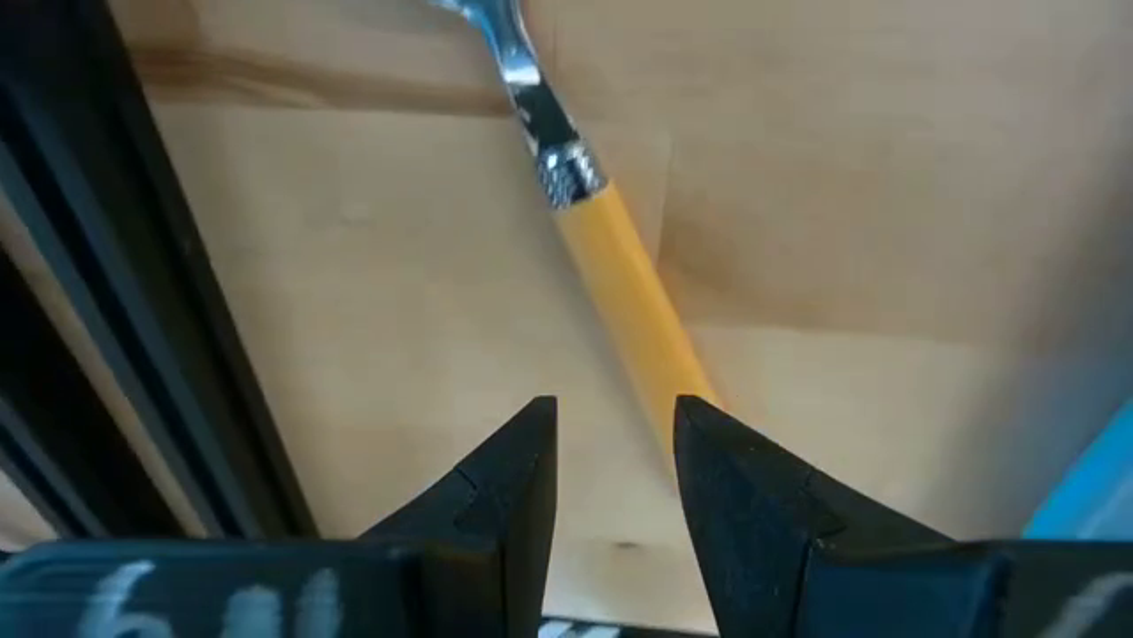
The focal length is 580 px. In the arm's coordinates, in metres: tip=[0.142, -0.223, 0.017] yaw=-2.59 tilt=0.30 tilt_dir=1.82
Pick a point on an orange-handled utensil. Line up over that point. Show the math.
Orange-handled utensil: pixel (611, 266)
Going straight down, the gripper lands at: (626, 343)
Offset right in the image ~ -0.005 m
Offset up in the image ~ 0.019 m
Image right, in the arm's axes = (cos(yaw), sin(yaw)) = (cos(-2.59), sin(-2.59)) = (-0.852, -0.524)
Image up, in the arm's axes = (-sin(yaw), cos(yaw)) = (0.524, -0.852)
Move = offset right * image right + offset up * image up = -0.005 * (-0.852, -0.524) + 0.019 * (0.524, -0.852) = (0.014, -0.014) m
Target = tip + move = (0.142, -0.223) + (0.014, -0.014) = (0.156, -0.237) m
Length of the move = sqrt(0.014**2 + (-0.014)**2) = 0.01980 m
Lined up before moving (within 0.02 m)? 0.01980 < 0.02, so yes
